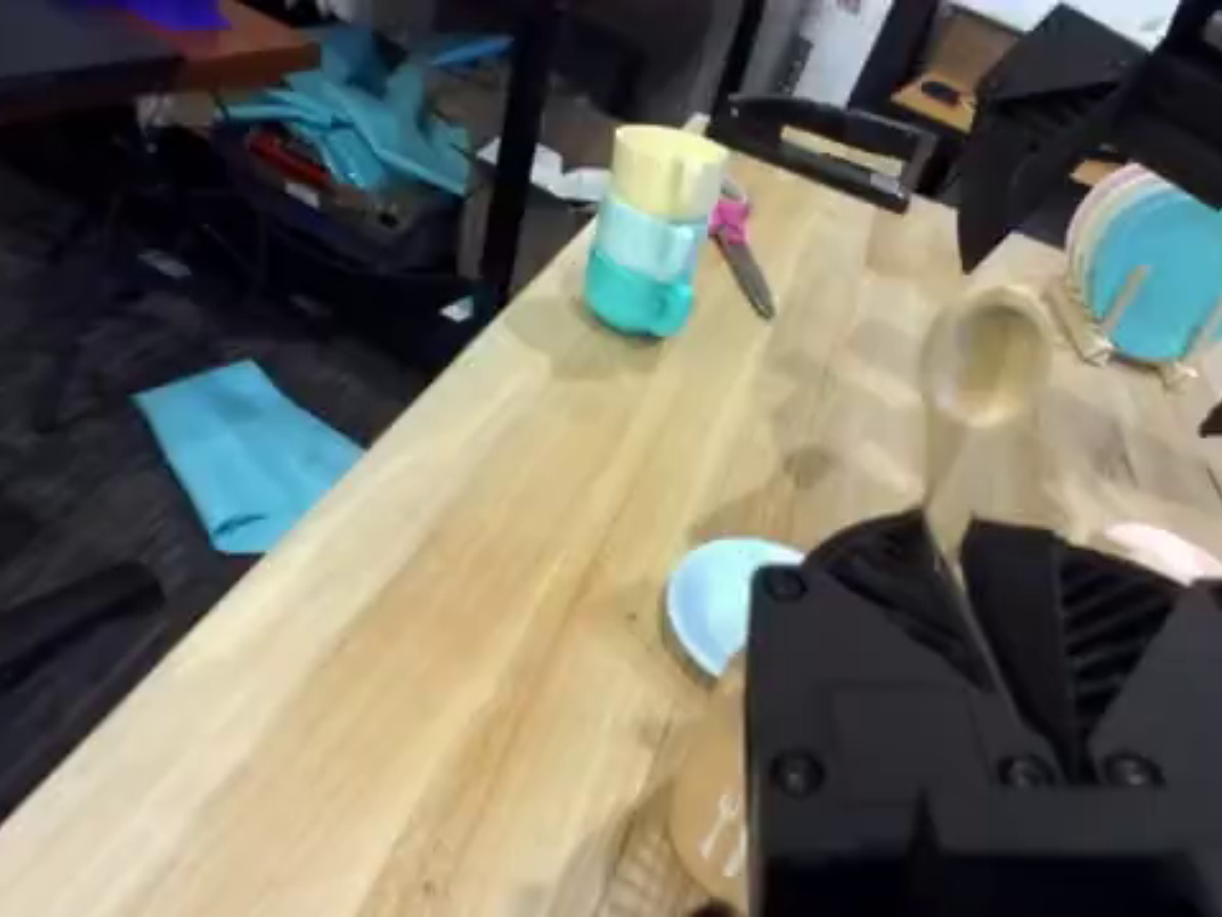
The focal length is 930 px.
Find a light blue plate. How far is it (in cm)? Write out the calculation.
Pixel: (1200, 245)
Opposite edges: (1142, 202), (1199, 327)
Size in the image = √((1199 - 1142)² + (327 - 202)²) = 137 px
True size ≈ 9.9 cm
Distance = focal length · true size / size in the image = 930 · 9.9 / 137 = 67.2 cm
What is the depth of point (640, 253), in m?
0.46
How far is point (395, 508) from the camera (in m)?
0.35
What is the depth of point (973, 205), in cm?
33.7
